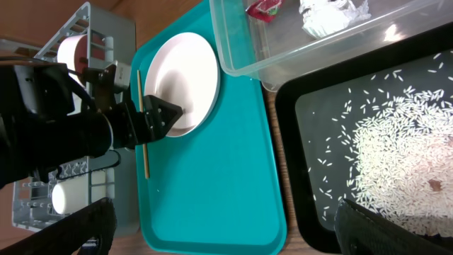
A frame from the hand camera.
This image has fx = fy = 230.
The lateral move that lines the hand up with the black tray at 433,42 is 18.6 cm to the right.
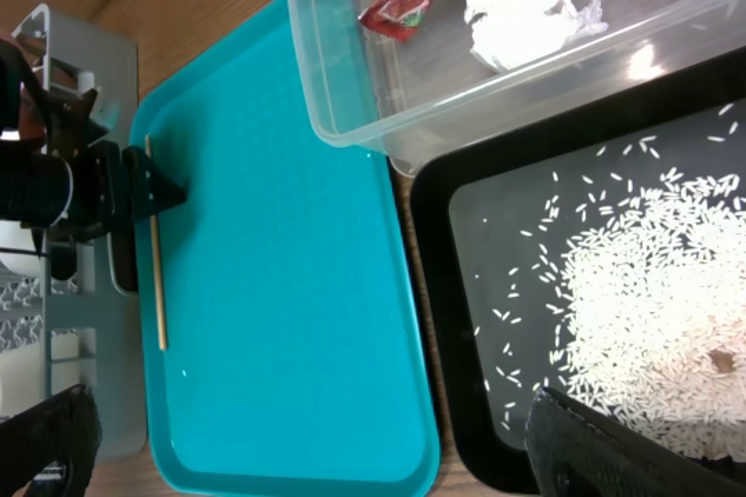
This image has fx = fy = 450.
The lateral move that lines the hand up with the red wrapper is 5.6 cm to the right.
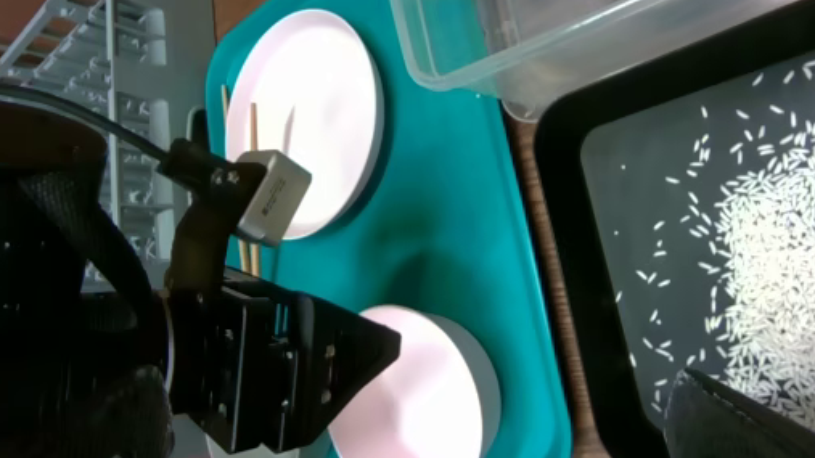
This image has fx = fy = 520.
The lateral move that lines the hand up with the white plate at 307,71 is 9.3 cm to the left.
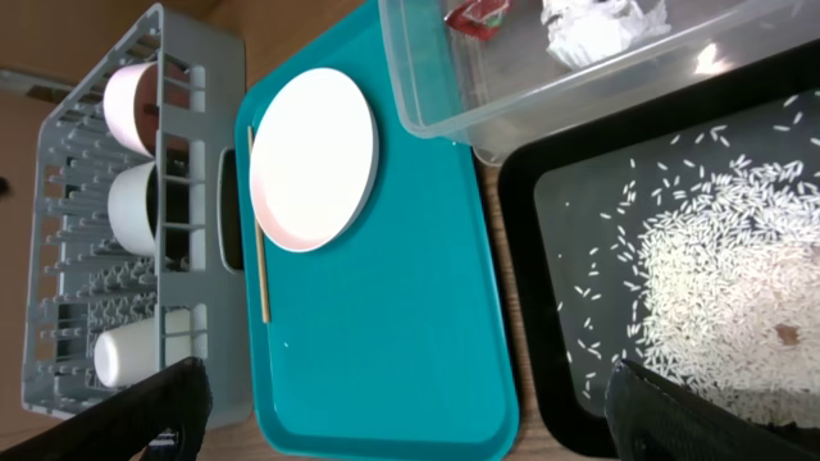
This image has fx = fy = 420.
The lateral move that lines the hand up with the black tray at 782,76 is 18.5 cm to the right.
